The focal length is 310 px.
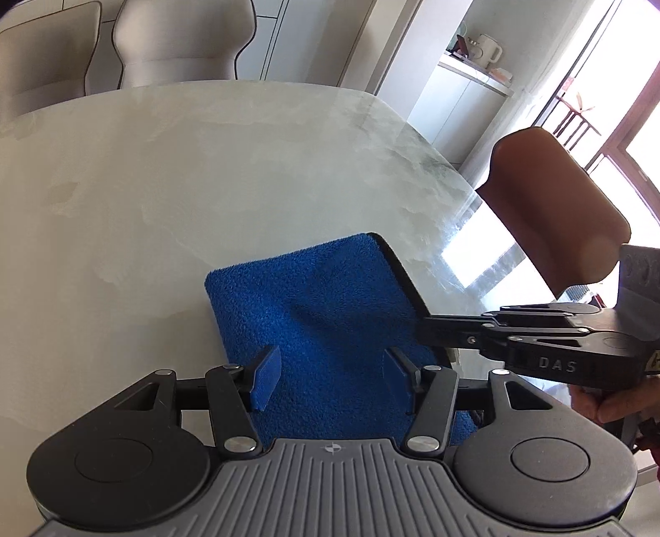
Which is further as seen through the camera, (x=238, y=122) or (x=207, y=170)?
(x=238, y=122)

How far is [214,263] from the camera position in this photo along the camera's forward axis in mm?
225

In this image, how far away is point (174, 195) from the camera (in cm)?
25.1

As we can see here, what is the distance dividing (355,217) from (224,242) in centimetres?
13.3

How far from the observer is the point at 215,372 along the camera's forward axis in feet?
0.31

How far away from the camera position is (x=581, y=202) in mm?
576

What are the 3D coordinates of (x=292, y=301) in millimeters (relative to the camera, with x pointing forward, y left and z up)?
(190, 23, -20)

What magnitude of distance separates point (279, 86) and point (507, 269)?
1.489 feet

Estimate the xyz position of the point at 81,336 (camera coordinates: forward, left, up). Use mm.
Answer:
(155, 166, -43)

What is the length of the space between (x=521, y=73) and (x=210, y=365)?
222.1cm

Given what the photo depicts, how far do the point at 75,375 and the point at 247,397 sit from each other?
14.5 cm

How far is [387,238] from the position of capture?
0.30 metres

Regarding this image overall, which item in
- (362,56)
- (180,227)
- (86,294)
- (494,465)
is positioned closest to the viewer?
(494,465)

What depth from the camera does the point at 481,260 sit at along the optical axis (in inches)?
13.41

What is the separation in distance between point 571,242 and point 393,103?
0.93 metres

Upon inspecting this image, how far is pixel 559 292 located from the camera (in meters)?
0.66

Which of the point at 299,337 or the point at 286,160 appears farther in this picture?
the point at 286,160

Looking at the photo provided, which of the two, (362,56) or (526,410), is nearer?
(526,410)

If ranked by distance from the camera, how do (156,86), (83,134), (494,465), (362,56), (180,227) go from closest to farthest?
(494,465) → (180,227) → (83,134) → (156,86) → (362,56)

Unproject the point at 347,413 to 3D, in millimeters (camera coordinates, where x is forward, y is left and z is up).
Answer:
(150, -9, -76)

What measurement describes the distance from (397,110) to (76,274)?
4.429 feet

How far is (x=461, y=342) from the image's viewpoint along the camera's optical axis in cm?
17.1

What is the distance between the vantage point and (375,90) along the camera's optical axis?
3.616 ft
